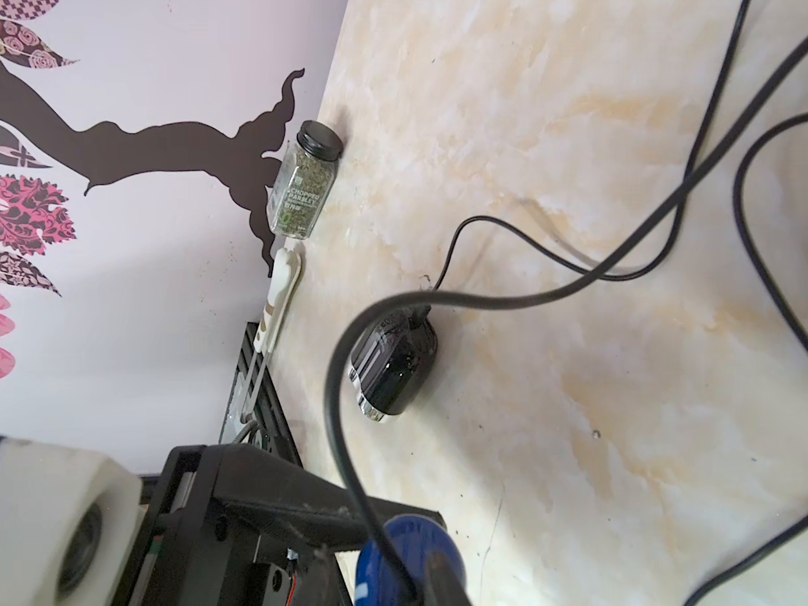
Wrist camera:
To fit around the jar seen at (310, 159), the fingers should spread 5.3 centimetres.
